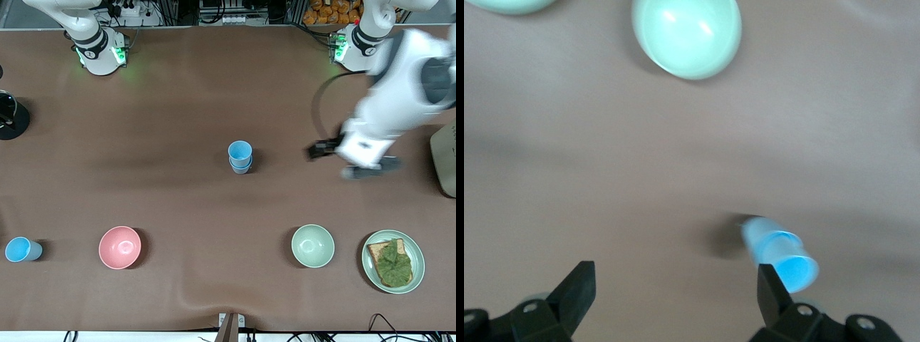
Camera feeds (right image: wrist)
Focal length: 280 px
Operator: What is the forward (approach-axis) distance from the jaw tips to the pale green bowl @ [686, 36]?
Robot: 263 millimetres more.
